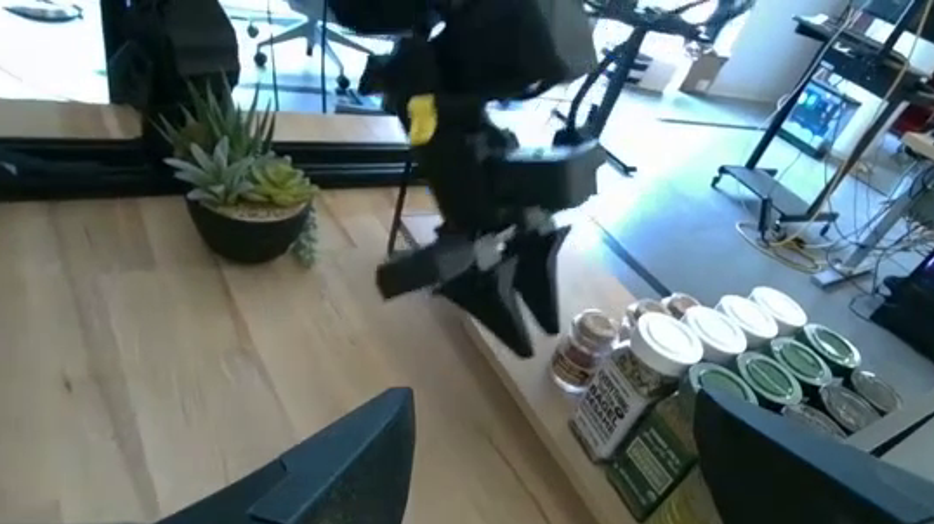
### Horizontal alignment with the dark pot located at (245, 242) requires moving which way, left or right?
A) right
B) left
B) left

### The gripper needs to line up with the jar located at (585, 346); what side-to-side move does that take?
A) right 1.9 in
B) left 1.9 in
A) right 1.9 in

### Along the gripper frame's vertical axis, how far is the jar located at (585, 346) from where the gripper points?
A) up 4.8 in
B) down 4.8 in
B) down 4.8 in

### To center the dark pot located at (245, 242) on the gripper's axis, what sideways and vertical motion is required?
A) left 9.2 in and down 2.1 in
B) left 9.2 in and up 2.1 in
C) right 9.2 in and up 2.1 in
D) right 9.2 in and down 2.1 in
A) left 9.2 in and down 2.1 in

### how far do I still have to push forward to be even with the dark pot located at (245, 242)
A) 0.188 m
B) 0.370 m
B) 0.370 m

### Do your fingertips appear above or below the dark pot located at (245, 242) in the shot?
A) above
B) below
B) below

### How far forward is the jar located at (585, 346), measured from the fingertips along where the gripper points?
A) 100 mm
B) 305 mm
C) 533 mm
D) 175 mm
B) 305 mm

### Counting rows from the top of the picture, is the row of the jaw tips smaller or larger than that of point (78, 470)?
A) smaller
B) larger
A) smaller

